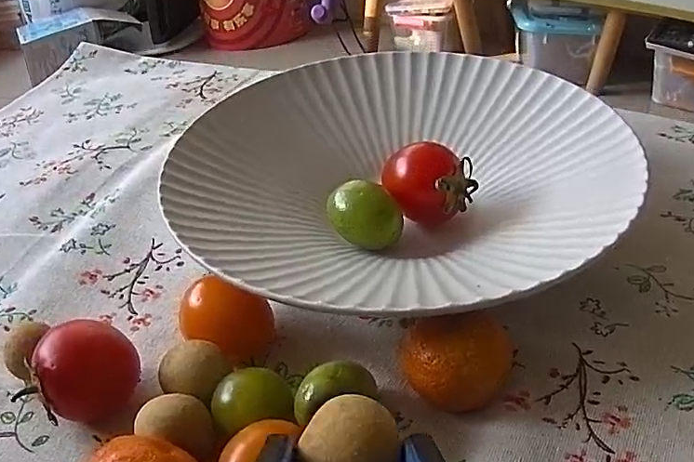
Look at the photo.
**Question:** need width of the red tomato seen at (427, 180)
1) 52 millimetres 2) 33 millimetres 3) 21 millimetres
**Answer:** 2)

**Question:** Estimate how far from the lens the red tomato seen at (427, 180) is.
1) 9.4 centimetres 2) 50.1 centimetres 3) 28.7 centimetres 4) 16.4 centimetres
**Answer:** 3)

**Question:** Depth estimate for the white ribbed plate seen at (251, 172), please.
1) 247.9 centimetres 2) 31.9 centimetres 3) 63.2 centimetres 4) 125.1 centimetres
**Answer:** 2)

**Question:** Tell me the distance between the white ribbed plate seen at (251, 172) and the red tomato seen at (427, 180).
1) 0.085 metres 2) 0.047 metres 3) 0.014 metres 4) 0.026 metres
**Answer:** 1)

